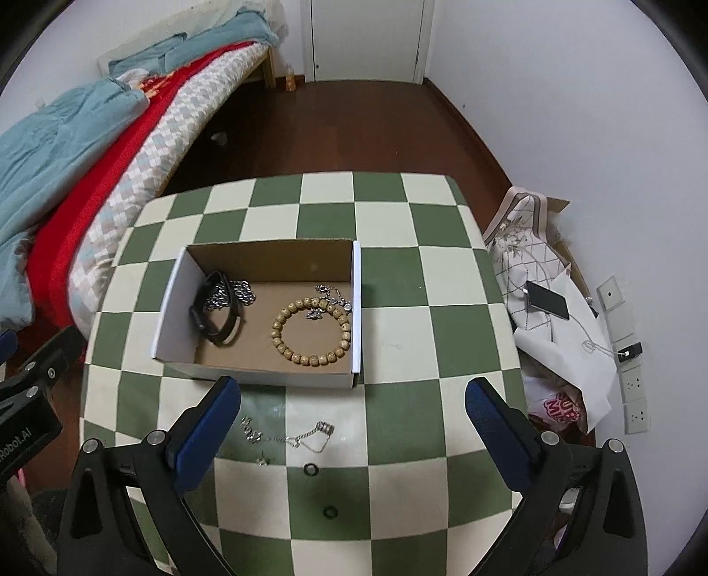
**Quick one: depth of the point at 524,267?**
23.2 inches

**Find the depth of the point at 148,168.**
16.5 inches

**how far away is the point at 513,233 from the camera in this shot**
24.5 inches

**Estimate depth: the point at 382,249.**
12.4 inches

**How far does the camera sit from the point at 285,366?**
9.9 inches

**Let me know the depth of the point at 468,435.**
8.8 inches

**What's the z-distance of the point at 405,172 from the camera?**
40.8 inches

